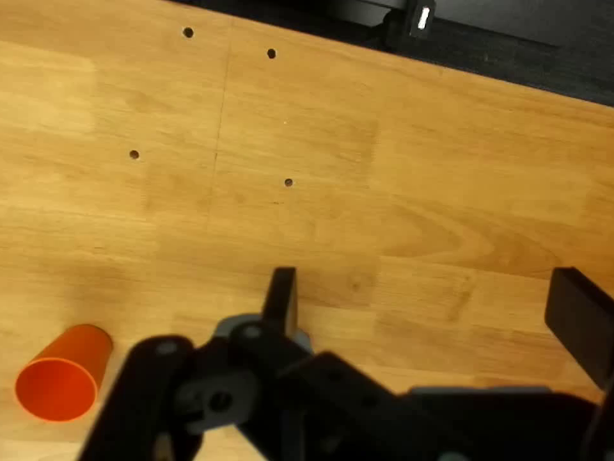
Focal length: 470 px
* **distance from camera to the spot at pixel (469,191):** 0.530 metres
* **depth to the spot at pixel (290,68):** 0.475 metres
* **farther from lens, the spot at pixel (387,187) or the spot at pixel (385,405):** The spot at pixel (387,187)
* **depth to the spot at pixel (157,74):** 0.471 metres
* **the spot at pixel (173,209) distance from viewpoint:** 0.517 metres
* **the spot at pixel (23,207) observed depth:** 0.507 metres
